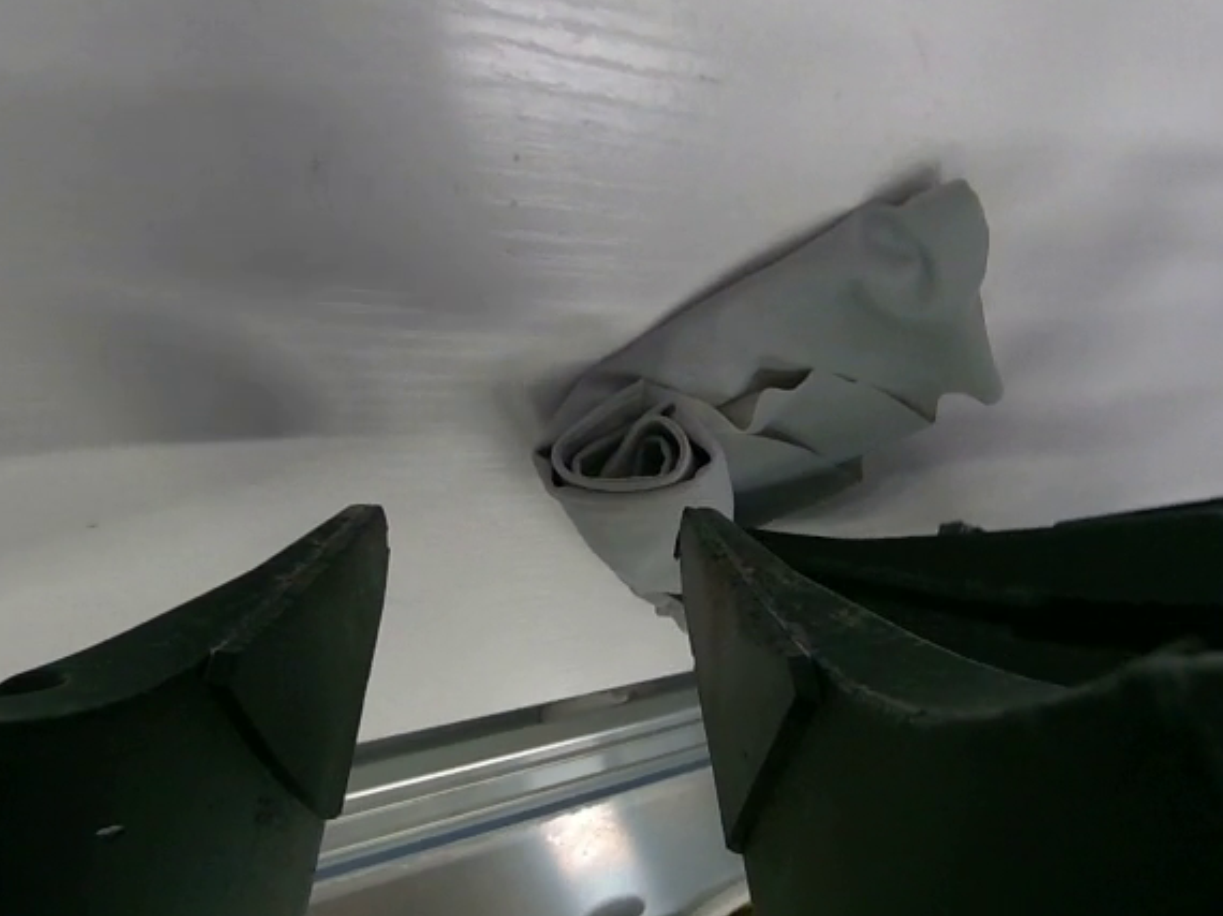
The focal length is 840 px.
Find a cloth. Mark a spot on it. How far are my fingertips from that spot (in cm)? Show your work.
Where the fingertips would meet: at (530, 519), depth ≈ 14.9 cm
Cloth: at (745, 406), depth ≈ 19.6 cm
Ahead = object depth − fingertip depth = 19.6 − 14.9 = 4.7 cm
Right of the fingertips ≈ 4.8 cm
Down from the fingertips ≈ -2.1 cm
Total distance = √(ahead² + right² + down²) = √(4.7² + 4.8² + (-2.1)²) = 7.0 cm
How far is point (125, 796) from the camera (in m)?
0.061
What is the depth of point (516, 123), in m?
0.128
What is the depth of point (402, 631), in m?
0.219
